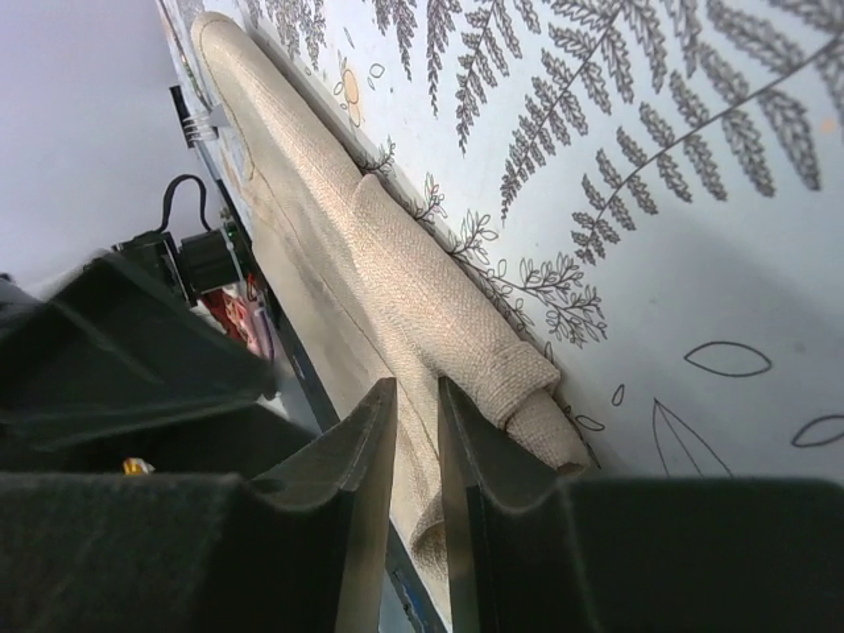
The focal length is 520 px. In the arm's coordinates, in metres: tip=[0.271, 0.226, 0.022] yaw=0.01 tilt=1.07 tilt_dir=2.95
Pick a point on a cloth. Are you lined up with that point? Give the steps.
Cloth: pixel (393, 313)
Where the gripper would land if it went straight down: (422, 387)
Error right in the image ≈ -0.009 m
Error up in the image ≈ 0.023 m
Image right, in the arm's axes = (cos(yaw), sin(yaw)) = (cos(0.01), sin(0.01)) = (1.000, 0.010)
Image up, in the arm's axes = (-sin(yaw), cos(yaw)) = (-0.010, 1.000)
Move = error right × image right + error up × image up = -0.009 × (1.000, 0.010) + 0.023 × (-0.010, 1.000) = (-0.009, 0.023) m
Target = tip + move = (0.271, 0.226) + (-0.009, 0.023) = (0.262, 0.249) m
Distance to move = √((-0.009)² + 0.023²) = 0.025 m
Lined up (within 0.02 m)? 0.025 ≥ 0.02, so no
